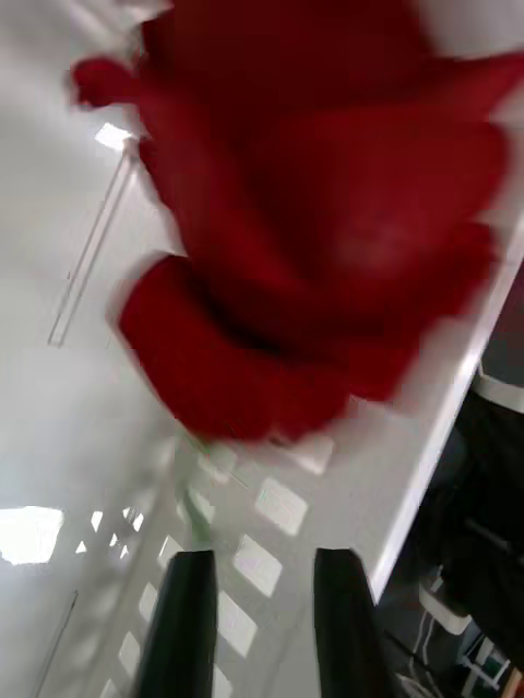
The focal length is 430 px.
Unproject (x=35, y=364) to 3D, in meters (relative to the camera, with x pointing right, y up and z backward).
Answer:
(-0.079, -0.005, -0.153)

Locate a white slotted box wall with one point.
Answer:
(263, 524)

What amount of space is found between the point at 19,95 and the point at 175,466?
158mm

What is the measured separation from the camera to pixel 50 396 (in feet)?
0.523

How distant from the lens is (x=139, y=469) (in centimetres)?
19.3

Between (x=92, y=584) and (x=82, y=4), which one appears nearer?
(x=82, y=4)

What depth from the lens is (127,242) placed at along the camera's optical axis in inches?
6.48

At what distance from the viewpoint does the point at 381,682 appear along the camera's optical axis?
68 mm

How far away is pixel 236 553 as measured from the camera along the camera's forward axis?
175mm

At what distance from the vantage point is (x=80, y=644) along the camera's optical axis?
0.199 metres

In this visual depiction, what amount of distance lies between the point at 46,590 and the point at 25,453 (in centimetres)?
6.6

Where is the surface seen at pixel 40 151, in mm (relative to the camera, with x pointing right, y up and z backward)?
(-70, 65, -137)

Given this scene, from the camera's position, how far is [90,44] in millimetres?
138

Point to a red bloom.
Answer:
(317, 208)

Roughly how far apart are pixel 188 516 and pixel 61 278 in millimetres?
118

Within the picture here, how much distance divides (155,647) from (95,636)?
169mm

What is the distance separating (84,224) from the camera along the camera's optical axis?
153 millimetres
